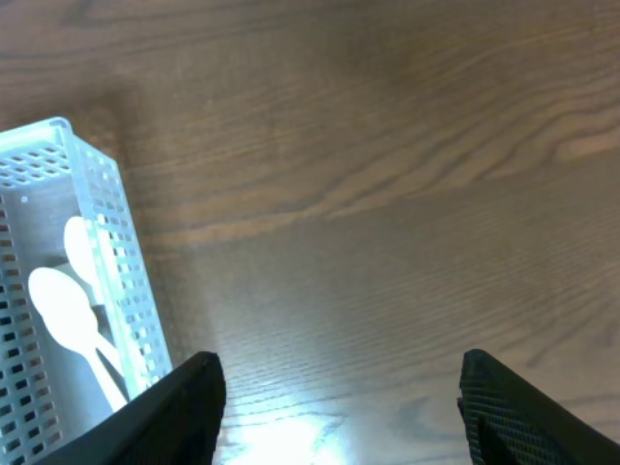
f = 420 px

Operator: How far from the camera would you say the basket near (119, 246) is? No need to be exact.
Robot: Roughly 353 millimeters.
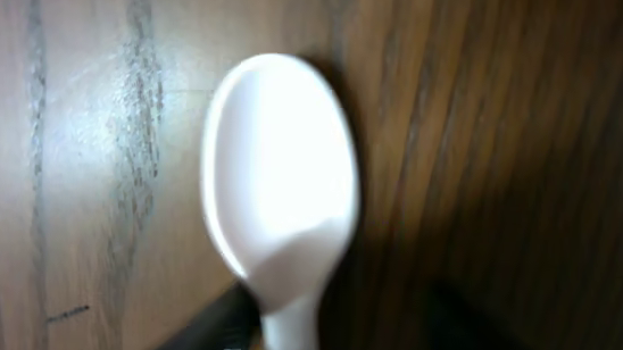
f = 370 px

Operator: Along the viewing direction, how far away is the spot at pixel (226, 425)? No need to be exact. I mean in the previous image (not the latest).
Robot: Depth: 385 millimeters.
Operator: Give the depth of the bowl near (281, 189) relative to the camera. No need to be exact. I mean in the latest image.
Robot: About 83 millimeters from the camera.
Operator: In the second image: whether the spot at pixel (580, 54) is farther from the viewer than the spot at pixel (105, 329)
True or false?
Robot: False
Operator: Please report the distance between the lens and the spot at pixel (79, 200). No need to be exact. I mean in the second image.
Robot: I'd say 92 millimeters.
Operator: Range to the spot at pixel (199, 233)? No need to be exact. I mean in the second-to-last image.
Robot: Maybe 395 millimeters.
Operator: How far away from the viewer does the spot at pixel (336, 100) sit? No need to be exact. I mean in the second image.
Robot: 78 millimeters or so.
